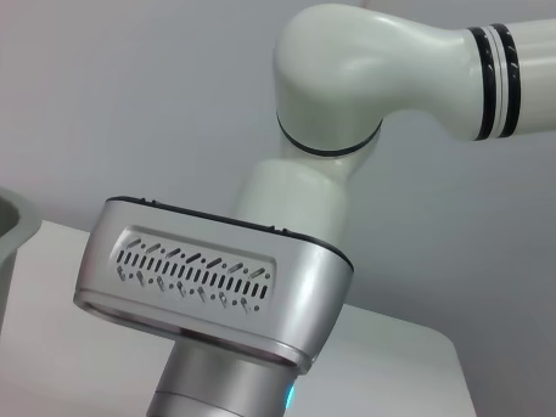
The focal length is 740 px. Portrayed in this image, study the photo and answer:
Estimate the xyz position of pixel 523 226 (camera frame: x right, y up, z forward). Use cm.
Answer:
(26.9, -2.0, 82.0)

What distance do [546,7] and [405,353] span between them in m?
0.38

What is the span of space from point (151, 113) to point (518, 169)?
403mm

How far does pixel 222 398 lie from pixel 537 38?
226 millimetres

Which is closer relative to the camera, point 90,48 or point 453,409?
point 453,409

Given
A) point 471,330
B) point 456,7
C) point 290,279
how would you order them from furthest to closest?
point 471,330, point 456,7, point 290,279

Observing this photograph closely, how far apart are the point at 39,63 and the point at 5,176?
137mm

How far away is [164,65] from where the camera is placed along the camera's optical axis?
802mm

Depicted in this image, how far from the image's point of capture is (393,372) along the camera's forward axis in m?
0.70

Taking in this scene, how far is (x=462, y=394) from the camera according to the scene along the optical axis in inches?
27.43

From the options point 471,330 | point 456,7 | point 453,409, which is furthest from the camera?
point 471,330

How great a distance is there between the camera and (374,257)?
851mm

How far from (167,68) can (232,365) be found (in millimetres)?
539

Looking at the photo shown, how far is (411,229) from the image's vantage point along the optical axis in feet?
2.75

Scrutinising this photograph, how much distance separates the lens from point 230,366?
0.32 metres

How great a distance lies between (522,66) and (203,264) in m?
0.18

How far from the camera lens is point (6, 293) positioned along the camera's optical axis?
330 millimetres

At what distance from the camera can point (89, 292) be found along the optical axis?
0.32 metres

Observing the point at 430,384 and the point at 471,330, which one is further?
the point at 471,330

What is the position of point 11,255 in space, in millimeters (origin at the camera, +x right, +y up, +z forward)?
(-111, -20, 308)

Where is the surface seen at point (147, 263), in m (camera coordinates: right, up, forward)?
(-0.057, -0.024, 0.323)

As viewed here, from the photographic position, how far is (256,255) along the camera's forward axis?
1.043ft

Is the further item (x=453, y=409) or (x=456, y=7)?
(x=456, y=7)
